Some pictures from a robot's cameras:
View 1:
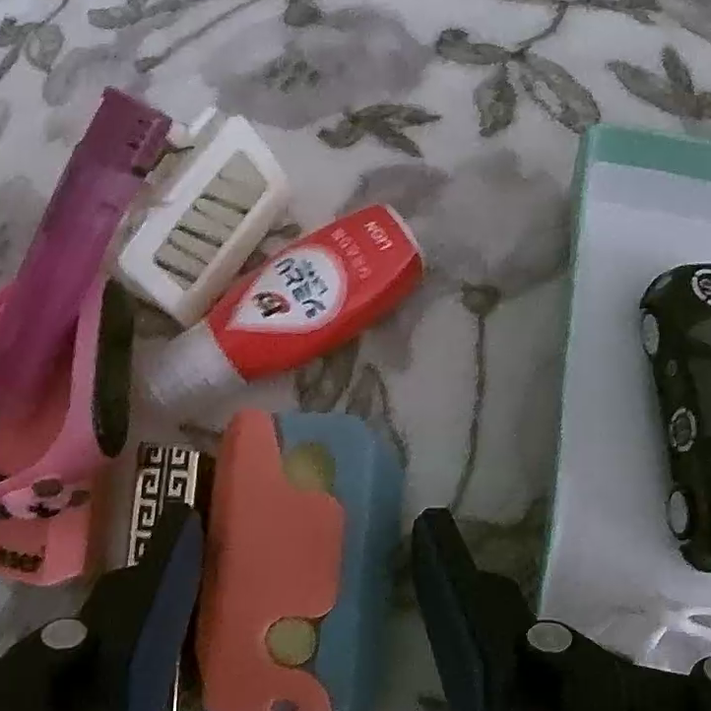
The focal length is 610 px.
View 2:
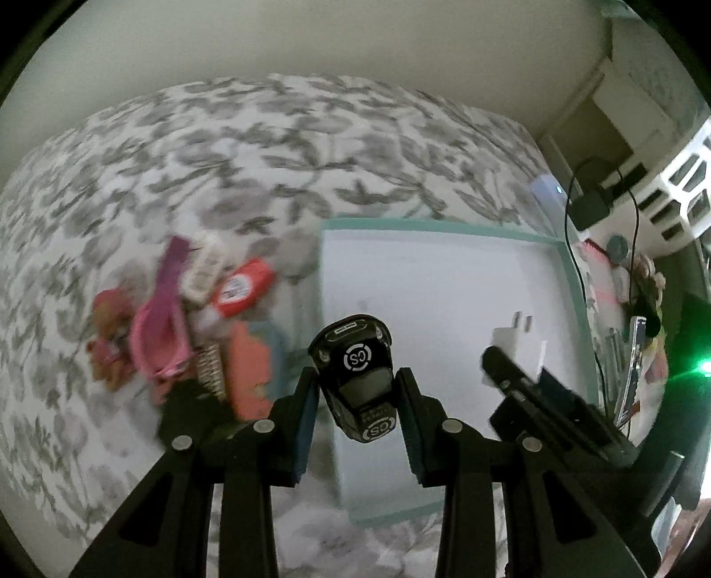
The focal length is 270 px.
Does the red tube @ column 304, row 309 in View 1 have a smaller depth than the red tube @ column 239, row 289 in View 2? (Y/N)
Y.
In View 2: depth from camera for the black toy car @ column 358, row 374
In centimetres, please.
10.5 cm.
